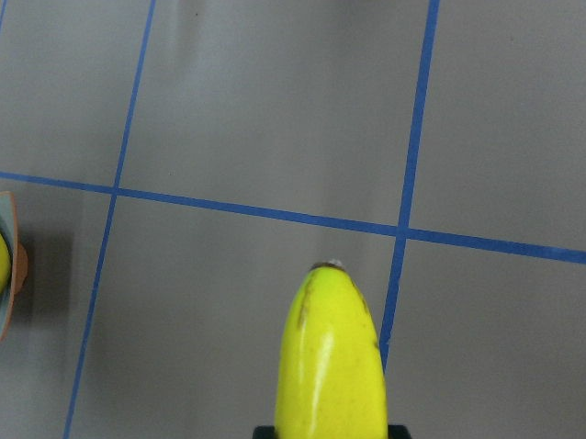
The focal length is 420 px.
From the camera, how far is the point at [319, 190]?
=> 17.7 in
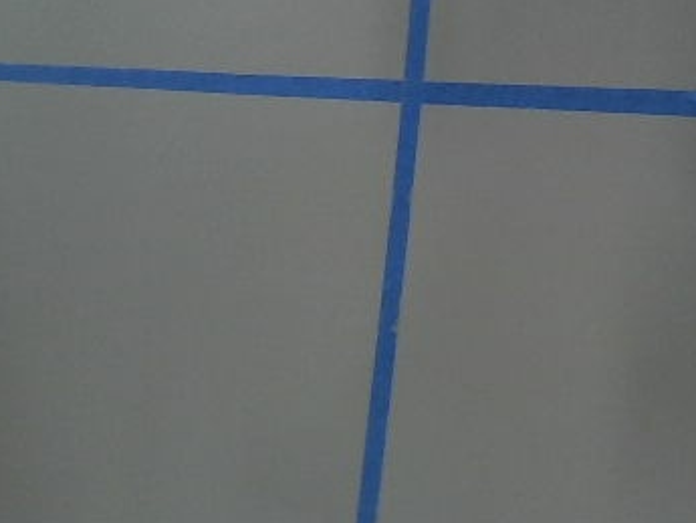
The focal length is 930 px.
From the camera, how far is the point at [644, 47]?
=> 13.9 in
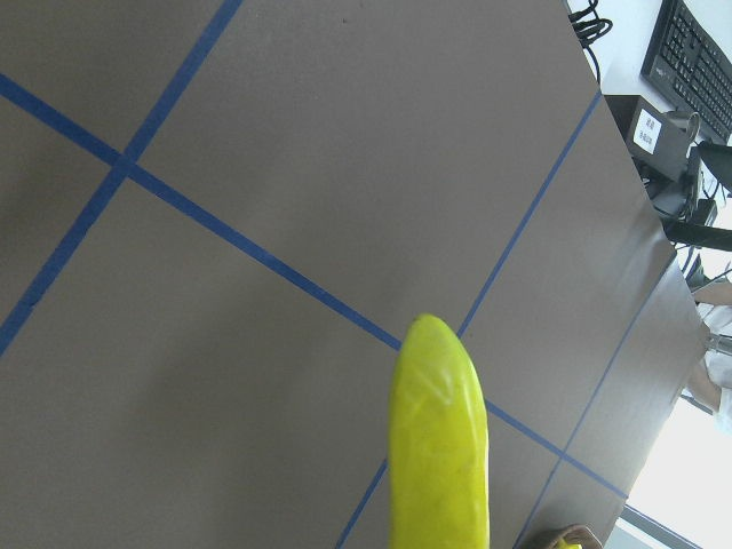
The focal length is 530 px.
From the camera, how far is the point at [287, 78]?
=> 15.5 in
